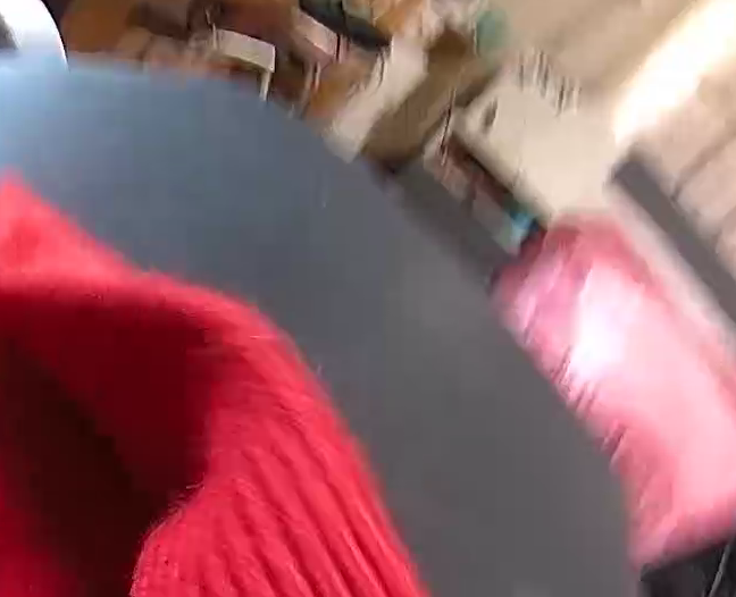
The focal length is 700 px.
[INFO] the spot at (488, 408) or the spot at (443, 538) in front: the spot at (443, 538)
[INFO] 3D dist the spot at (7, 139) to the spot at (486, 247): 2435 millimetres
[INFO] the spot at (7, 139) or the spot at (626, 28) farther away: the spot at (626, 28)
[INFO] range the spot at (488, 408) to the spot at (576, 112): 2593 millimetres
[INFO] the spot at (486, 247) or the spot at (69, 451) nearer camera: the spot at (69, 451)
